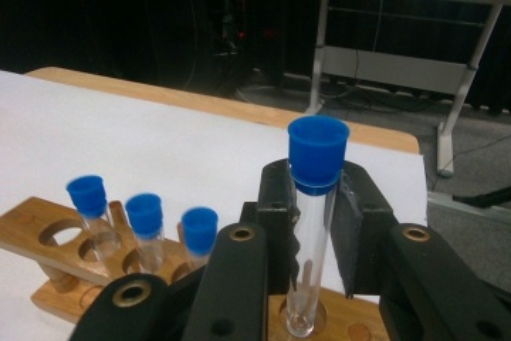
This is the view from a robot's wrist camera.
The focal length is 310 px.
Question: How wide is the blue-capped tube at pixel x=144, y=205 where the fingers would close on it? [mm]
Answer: That'd be about 13 mm.

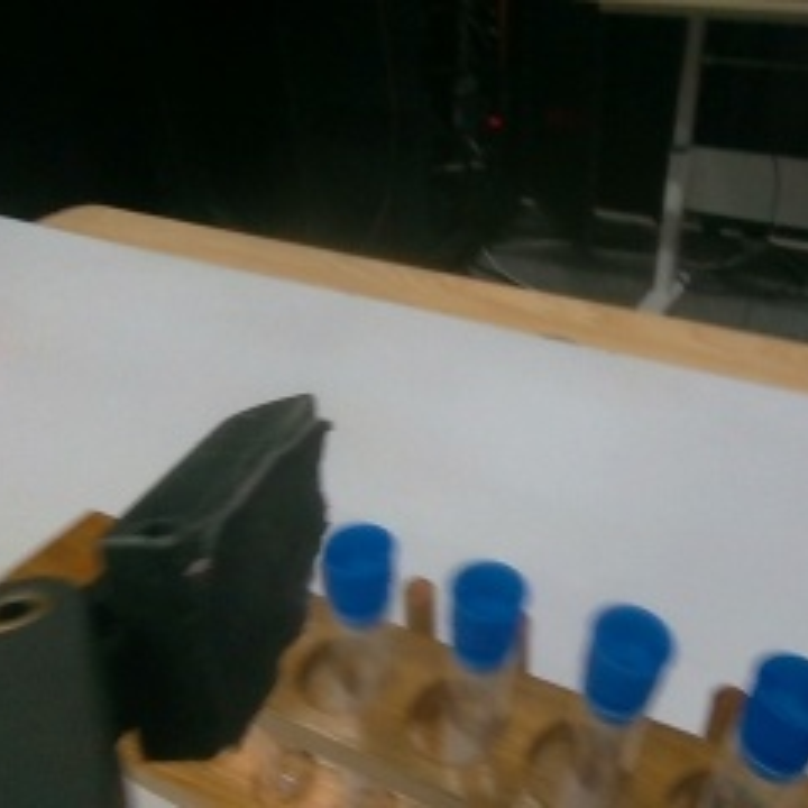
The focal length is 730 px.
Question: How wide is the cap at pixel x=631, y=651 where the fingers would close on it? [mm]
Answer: That'd be about 12 mm.

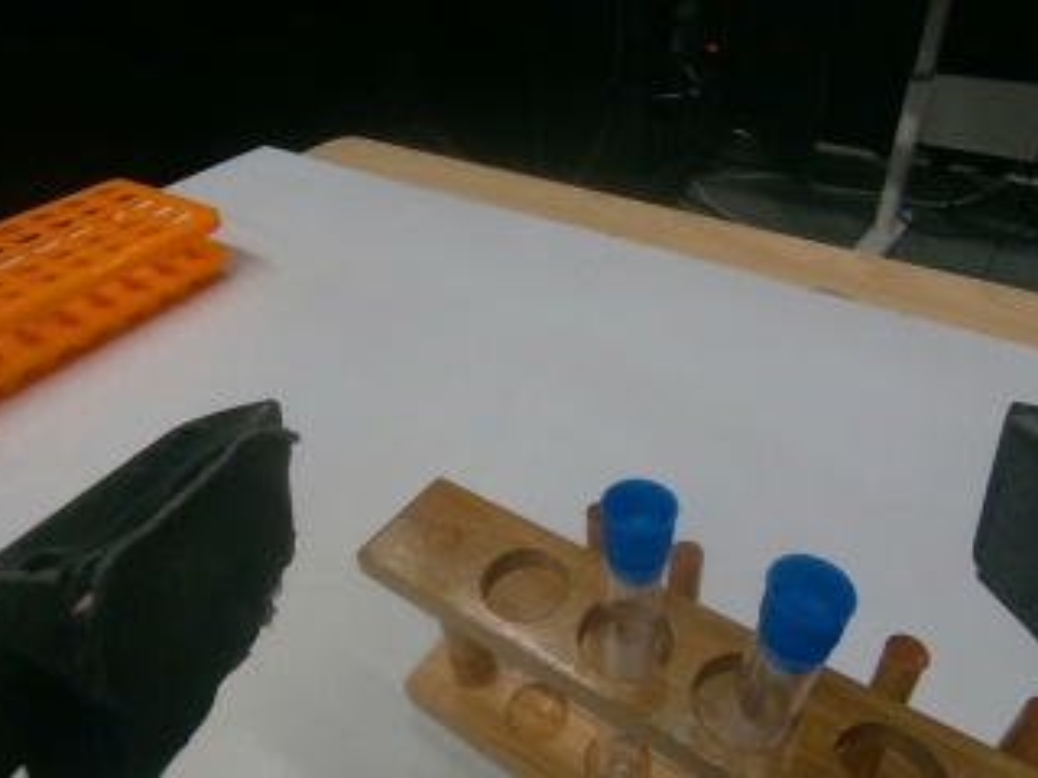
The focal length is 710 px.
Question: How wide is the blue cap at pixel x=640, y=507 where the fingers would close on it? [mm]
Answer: That'd be about 14 mm.

